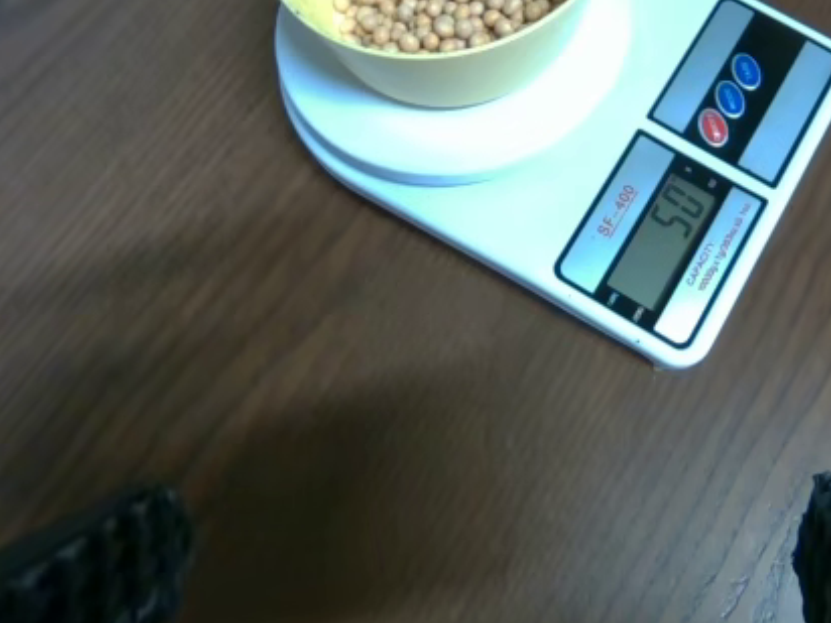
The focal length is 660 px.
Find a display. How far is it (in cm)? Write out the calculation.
Pixel: (680, 210)
Opposite edges: (638, 228), (684, 254)
Span in the image = √((684 − 638)² + (254 − 228)²) = 53 px
Real span ≈ 1.9 cm
Distance from the camera = focal length × real span / span in the image = 660 × 1.9 / 53 = 23.7 cm
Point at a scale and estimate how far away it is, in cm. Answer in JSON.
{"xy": [608, 182], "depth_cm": 24.7}
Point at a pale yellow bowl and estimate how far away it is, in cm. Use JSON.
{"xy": [468, 77], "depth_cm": 21.4}
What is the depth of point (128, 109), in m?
0.302
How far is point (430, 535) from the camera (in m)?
0.230
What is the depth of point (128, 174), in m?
0.290
